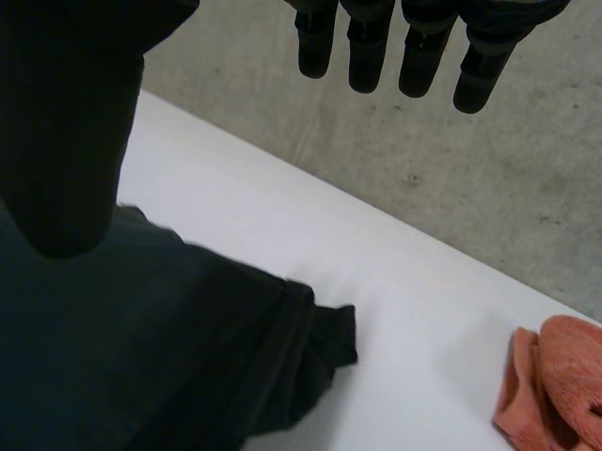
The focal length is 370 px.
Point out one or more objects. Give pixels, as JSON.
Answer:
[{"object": "orange cloth", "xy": [555, 385]}]

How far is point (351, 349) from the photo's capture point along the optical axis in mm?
298
